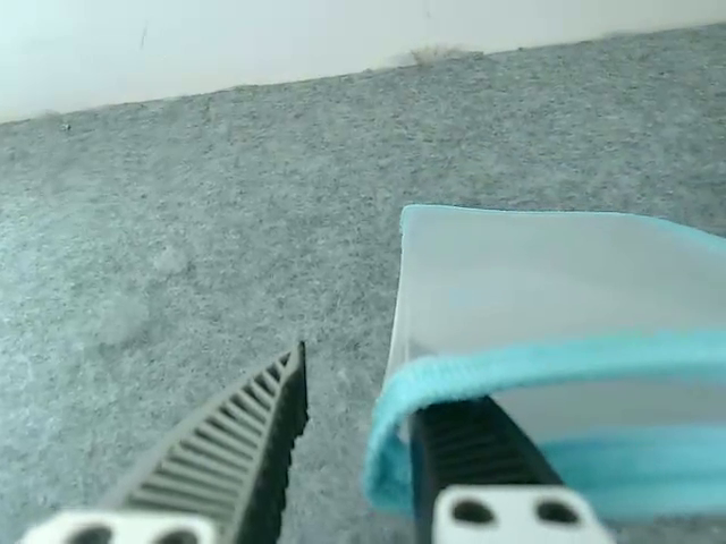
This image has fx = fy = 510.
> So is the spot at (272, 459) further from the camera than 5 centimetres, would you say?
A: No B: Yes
B
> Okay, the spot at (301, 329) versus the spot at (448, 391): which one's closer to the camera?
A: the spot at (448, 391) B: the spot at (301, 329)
A
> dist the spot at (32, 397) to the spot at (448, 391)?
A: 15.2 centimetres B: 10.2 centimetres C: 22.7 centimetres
C
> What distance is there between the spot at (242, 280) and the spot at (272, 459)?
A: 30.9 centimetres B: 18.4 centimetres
B
